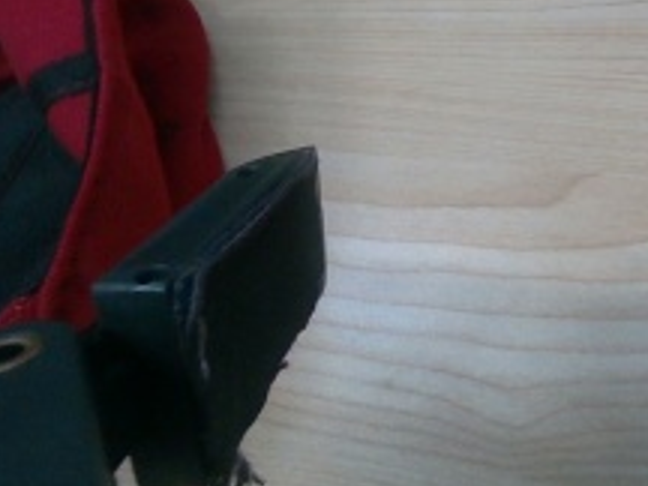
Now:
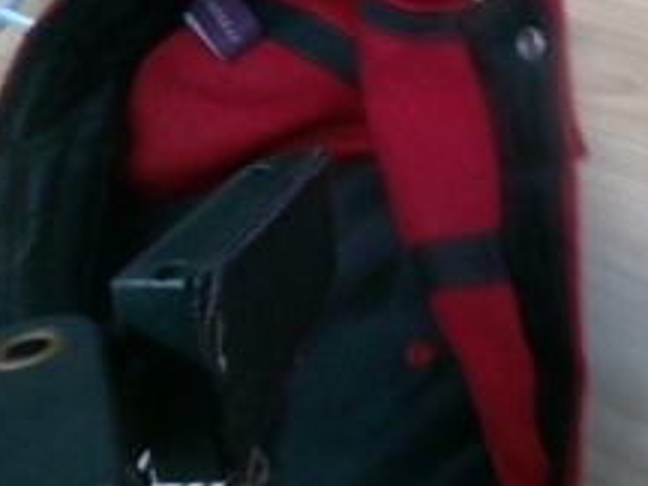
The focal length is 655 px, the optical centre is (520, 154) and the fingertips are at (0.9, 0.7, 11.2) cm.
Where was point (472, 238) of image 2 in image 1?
[72, 57]
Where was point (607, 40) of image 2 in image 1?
out of view
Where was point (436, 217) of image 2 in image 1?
[40, 51]
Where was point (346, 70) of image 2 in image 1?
out of view
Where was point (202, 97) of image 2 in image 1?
out of view
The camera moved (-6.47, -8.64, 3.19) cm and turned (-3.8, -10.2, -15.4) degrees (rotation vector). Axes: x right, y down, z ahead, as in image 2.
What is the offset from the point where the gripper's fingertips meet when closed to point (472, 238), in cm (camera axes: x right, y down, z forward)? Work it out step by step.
Match in image 1: (72, 57)
Lens distortion: small
Without the rotation = (72, 57) rotated by (3.8, 10.2, 15.4) degrees = (262, -69)
Parallax in y = -69 − 238 = -307 px
Pixels from centre = -69 − 154 = -223 px
Depth = (focal length × move down − pixels from centre × move ahead) ÷ parallax = (655 × (-8.64) − (-223) × 3.19) ÷ (-307) = (-5659.2 − (-711.37)) ÷ (-307) = -4947.83 ÷ (-307) = 16.1 cm
Right of the camera = (x − centre x) × depth ÷ focal length = (472 − 520) × 16.1 ÷ 655 = -1.2 cm
Down from the camera = (y − centre y) × depth ÷ focal length = (238 − 154) × 16.1 ÷ 655 = 2.1 cm
From the fingertips = (right, down, depth) − fingertips = (-1.2, 2.1, 16.1) − (0.9, 0.7, 11.2) = (-2.1, 1.4, 4.9) cm
If I closed now, would that point be between the fingertips? no
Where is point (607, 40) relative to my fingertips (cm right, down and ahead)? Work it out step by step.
Match in image 1: out of view, so can't triangulate
Depth ≈ 26.6 cm
Right of the camera = (x − centre x) × depth ÷ focal length = (607 − 520) × 26.6 ÷ 655 = 3.5 cm
Down from the camera = (y − centre y) × depth ÷ focal length = (40 − 154) × 26.6 ÷ 655 = -4.6 cm
From the fingertips = (right, down, depth) − fingertips = (3.5, -4.6, 26.6) − (0.9, 0.7, 11.2) = (2.6, -5.3, 15.4) cm
If I closed now, would that point be between the fingertips? no
